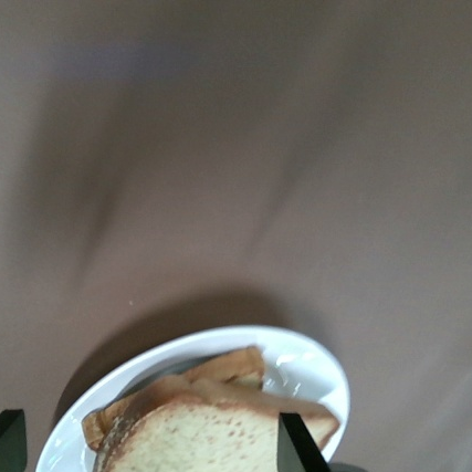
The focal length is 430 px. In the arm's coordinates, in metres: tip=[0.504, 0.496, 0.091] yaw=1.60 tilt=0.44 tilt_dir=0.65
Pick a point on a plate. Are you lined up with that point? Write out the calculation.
Plate: at (300, 367)
Spot straight below the gripper: (118, 295)
Error right in the picture ≈ 0.113 m
Error up in the picture ≈ -0.062 m
Picture right, in the arm's axes = (cos(yaw), sin(yaw)) = (cos(1.60), sin(1.60)) = (-0.029, 1.000)
Picture up, in the arm's axes = (-sin(yaw), cos(yaw)) = (-1.000, -0.029)
Move = error right * picture right + error up * picture up = 0.113 * (-0.029, 1.000) + (-0.062) * (-1.000, -0.029) = (0.059, 0.115) m
New position = tip + move = (0.504, 0.496) + (0.059, 0.115) = (0.563, 0.611) m
Distance to move = sqrt(0.059^2 + 0.115^2) = 0.129 m
Lined up (within 0.02 m)? 0.129 >= 0.02, so no
